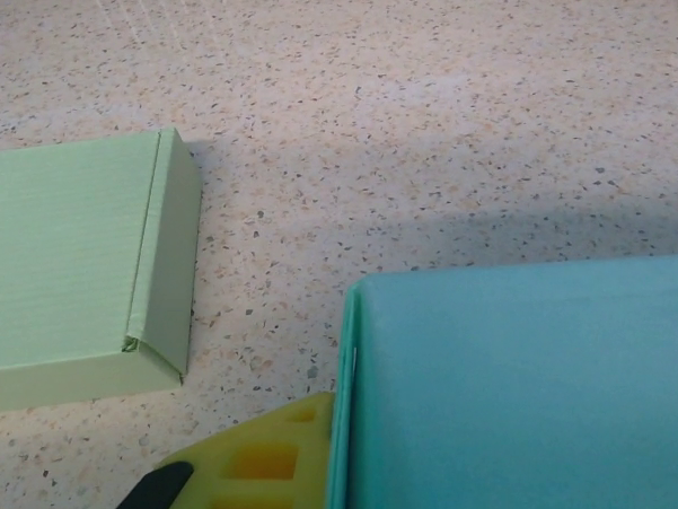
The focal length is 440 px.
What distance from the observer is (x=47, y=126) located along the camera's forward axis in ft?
0.869

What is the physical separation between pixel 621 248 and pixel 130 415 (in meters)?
0.216

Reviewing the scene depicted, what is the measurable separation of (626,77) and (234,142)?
229 mm

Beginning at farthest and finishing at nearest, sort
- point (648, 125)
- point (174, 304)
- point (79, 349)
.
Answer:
point (648, 125), point (174, 304), point (79, 349)

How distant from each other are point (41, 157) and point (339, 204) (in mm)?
132

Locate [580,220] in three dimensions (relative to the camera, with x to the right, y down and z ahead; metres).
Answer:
(0.112, -0.016, 0.200)

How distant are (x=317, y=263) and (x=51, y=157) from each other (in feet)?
0.404

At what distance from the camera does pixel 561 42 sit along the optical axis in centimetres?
27.2

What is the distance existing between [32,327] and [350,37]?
246 mm

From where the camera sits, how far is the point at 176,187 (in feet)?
0.617

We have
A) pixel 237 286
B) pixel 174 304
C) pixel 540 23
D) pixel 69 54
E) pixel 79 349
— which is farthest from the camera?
pixel 69 54

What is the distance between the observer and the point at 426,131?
0.238 metres

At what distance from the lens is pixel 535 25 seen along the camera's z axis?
283mm

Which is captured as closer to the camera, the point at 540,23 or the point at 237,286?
the point at 237,286

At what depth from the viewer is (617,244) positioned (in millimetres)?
191

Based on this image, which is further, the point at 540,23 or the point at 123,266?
the point at 540,23

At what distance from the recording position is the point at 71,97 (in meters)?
0.279

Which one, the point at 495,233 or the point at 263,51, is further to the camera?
the point at 263,51

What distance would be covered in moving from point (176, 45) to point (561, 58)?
25.1cm

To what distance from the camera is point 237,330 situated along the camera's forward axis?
18.4 centimetres

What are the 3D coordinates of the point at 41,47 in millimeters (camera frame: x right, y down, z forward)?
(-210, -146, 312)

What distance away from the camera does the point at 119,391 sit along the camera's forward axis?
0.551 feet

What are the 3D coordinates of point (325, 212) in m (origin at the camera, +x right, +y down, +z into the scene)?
(-0.006, -0.020, 0.214)
